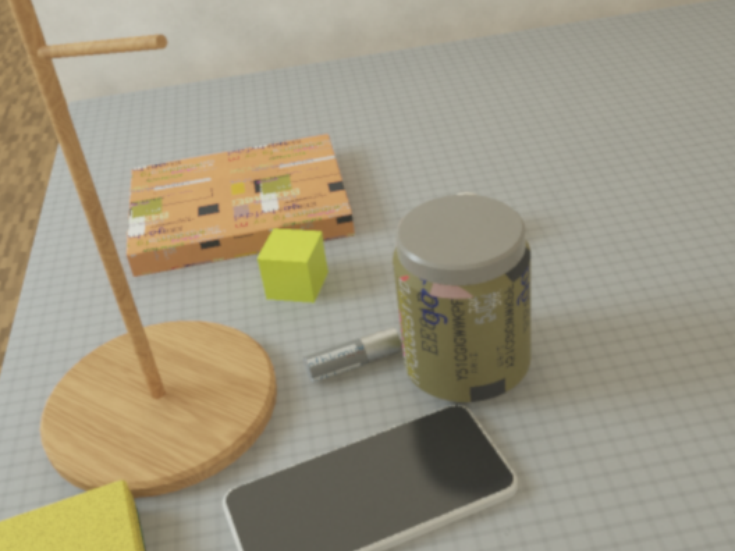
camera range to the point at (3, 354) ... 2.098 m
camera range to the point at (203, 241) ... 0.725 m
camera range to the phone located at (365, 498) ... 0.523 m
